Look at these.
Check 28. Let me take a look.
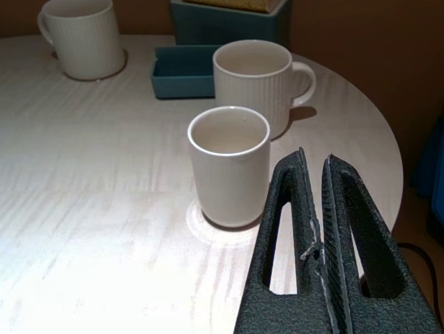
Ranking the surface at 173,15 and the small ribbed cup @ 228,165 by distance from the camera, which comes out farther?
The surface at 173,15.
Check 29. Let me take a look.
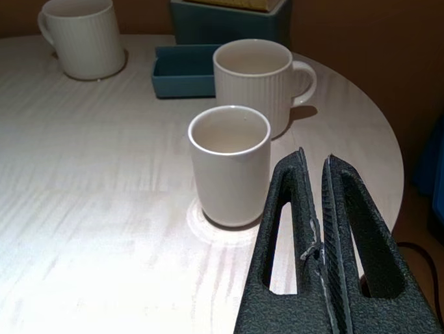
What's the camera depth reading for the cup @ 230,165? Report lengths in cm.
Approximately 33.4 centimeters.
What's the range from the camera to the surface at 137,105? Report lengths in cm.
Approximately 59.8 centimeters.
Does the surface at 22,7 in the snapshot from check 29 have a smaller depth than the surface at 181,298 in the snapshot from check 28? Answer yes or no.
No.
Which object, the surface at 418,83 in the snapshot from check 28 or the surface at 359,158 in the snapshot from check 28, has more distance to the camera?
The surface at 418,83 in the snapshot from check 28.
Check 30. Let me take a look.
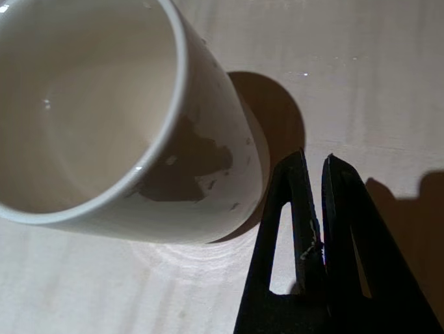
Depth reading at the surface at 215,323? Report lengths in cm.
Approximately 18.2 centimeters.
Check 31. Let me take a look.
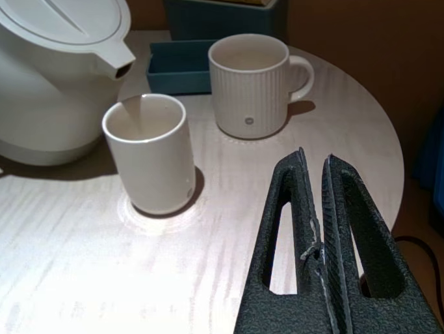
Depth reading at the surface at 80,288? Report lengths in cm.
Approximately 37.5 centimeters.
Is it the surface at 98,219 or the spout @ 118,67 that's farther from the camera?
The surface at 98,219.
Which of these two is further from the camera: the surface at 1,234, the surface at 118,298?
The surface at 1,234.
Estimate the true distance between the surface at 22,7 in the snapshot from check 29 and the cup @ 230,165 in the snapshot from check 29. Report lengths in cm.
Approximately 61.4 centimeters.
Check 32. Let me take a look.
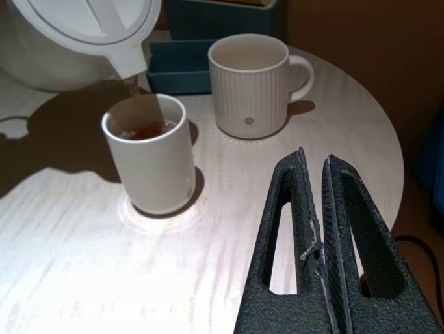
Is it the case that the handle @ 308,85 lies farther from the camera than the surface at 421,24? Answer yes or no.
No.
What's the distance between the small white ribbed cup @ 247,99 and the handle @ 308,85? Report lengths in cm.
Approximately 8.8 centimeters.
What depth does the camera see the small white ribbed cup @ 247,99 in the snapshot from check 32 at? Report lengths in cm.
Approximately 46.0 centimeters.
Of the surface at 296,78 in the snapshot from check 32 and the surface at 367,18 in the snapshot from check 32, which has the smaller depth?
The surface at 296,78 in the snapshot from check 32.
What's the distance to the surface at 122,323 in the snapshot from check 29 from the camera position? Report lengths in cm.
Approximately 34.7 centimeters.
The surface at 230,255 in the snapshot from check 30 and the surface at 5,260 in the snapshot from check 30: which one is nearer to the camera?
The surface at 230,255 in the snapshot from check 30.
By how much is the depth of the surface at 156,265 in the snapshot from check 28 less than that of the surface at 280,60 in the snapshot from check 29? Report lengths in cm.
10.0 centimeters.
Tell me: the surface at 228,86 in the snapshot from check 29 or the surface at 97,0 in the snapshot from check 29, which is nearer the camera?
The surface at 228,86 in the snapshot from check 29.
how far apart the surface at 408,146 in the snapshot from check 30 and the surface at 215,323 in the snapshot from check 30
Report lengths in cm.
Approximately 11.3 centimeters.
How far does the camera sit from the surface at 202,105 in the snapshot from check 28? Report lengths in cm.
Approximately 58.7 centimeters.
